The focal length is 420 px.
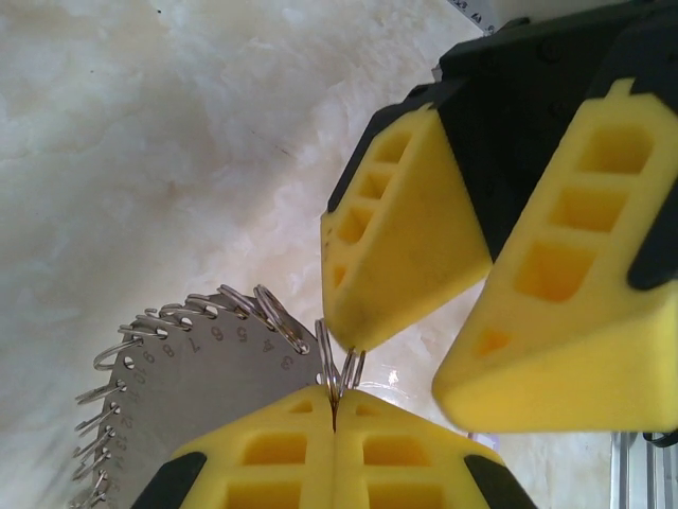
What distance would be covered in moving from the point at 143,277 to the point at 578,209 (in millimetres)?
200

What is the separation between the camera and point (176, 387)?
0.12m

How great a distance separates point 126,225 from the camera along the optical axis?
0.22 metres

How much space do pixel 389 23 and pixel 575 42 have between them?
342mm

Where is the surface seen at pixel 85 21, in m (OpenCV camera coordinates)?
(-0.151, -0.145, 0.252)

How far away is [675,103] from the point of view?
0.06m

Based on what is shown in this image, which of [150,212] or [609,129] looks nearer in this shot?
[609,129]

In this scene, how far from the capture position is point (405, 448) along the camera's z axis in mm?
72

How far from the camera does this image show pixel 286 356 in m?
0.10

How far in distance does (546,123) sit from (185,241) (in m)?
0.18

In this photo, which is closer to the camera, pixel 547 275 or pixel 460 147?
pixel 547 275

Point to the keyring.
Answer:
[201, 408]

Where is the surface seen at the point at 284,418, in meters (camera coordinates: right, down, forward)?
(-0.009, 0.029, 0.076)

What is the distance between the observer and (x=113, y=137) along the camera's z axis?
0.23m

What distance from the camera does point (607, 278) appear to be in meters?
0.06

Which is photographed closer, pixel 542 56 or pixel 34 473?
pixel 542 56

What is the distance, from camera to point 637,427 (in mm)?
67

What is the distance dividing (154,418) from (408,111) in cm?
12.1
